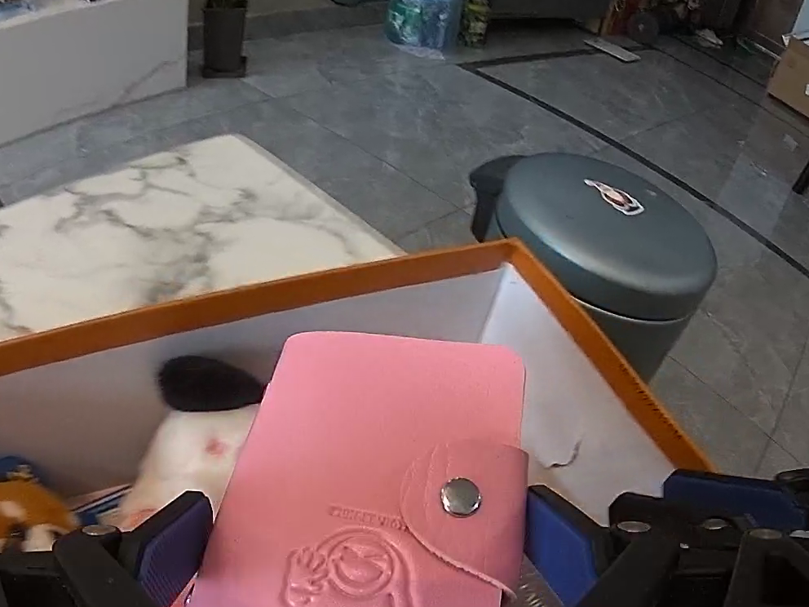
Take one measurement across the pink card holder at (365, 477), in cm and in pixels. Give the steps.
True size: about 6.9 cm
Edge pixels: (223, 497), (524, 520)
Apparent size = sqrt((524 - 223)^2 + (520 - 497)^2) = 302 px
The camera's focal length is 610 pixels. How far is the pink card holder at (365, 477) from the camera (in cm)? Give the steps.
Distance = focal length * true size / apparent size = 610 * 6.9 / 302 = 13.9 cm
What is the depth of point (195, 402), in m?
0.23
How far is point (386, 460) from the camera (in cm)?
14.1
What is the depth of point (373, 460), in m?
0.14
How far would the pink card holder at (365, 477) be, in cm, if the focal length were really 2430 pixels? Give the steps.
Distance = focal length * true size / apparent size = 2430 * 6.9 / 302 = 55.5 cm
